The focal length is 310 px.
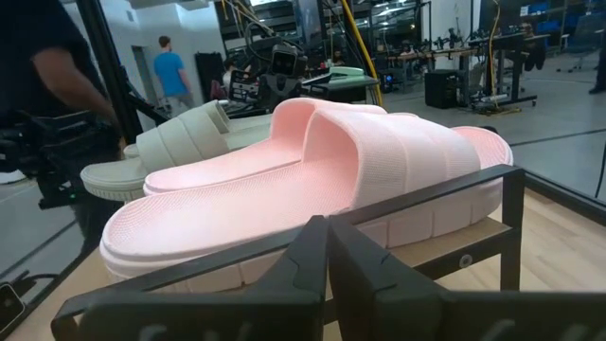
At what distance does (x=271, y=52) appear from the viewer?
2.026ft

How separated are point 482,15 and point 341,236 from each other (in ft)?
15.393

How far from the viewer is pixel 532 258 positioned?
33.7 cm

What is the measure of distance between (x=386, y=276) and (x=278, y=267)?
0.076ft

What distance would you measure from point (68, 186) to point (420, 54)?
5006 mm

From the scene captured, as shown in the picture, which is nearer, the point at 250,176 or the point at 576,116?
the point at 250,176

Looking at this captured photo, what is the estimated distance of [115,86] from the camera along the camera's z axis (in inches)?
26.38

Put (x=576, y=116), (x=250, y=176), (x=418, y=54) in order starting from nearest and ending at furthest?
(x=250, y=176)
(x=576, y=116)
(x=418, y=54)

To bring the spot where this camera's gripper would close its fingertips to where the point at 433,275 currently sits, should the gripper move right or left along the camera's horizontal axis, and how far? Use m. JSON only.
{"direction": "right", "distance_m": 0.054}

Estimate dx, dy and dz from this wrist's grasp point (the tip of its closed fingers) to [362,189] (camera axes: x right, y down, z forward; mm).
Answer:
(18, -10, 33)

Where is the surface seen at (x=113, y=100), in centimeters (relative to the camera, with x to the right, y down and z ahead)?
(-42.1, -16.0, 68.1)

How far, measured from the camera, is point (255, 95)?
58.3 centimetres

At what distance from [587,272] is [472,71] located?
14.697 ft

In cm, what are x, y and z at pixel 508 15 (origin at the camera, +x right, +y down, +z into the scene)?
(247.2, -186.2, 359.7)

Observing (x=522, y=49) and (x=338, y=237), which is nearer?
(x=338, y=237)

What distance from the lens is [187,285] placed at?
12.0 cm

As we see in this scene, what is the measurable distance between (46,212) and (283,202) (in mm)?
849

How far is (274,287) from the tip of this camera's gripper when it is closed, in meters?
0.053

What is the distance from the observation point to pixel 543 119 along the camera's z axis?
3405 millimetres

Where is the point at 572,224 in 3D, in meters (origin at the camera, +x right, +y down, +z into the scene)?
(0.343, 0.065, 0.383)

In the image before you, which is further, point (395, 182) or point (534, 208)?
point (534, 208)

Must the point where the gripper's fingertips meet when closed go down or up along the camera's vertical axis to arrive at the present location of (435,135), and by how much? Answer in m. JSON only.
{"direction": "up", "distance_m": 0.039}

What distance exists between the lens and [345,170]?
0.193 m

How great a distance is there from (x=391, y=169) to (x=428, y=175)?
0.021m

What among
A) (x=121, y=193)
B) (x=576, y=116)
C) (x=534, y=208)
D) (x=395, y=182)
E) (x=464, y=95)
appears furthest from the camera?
(x=464, y=95)

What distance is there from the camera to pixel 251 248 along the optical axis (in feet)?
0.420

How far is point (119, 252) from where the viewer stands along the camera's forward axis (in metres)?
0.142
